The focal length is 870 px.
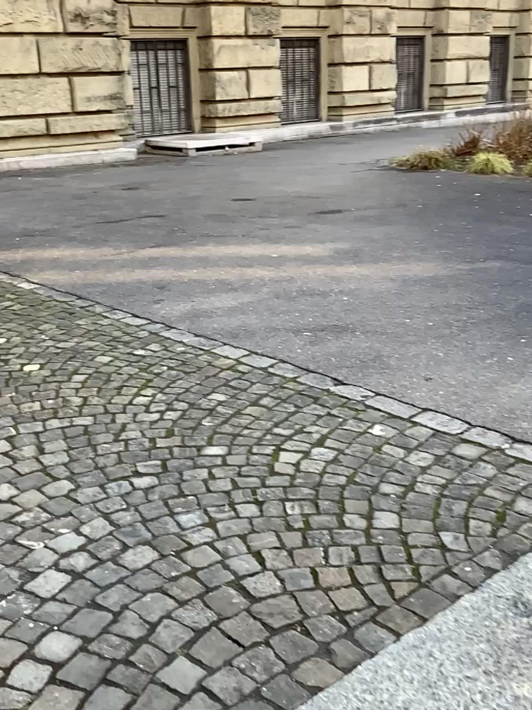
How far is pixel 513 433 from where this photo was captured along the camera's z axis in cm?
310

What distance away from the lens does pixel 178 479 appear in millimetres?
2845

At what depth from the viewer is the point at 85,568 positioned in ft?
7.69

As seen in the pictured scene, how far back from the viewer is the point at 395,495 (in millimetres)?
2712

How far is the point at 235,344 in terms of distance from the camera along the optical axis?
4.13 m

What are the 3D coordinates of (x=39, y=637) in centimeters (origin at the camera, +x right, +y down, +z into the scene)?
(-54, 68, 205)

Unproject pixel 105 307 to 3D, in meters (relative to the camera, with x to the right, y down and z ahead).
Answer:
(-0.89, -0.26, 4.75)

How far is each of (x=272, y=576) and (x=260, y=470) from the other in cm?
62

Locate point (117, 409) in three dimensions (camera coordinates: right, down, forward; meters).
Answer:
(-0.59, 0.21, 3.40)

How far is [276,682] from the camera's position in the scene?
191 centimetres

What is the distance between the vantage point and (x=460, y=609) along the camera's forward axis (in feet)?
7.04

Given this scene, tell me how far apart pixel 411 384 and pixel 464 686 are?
71.5 inches

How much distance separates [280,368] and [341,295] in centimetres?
129

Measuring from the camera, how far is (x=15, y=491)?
109 inches

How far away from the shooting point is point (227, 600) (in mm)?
2204
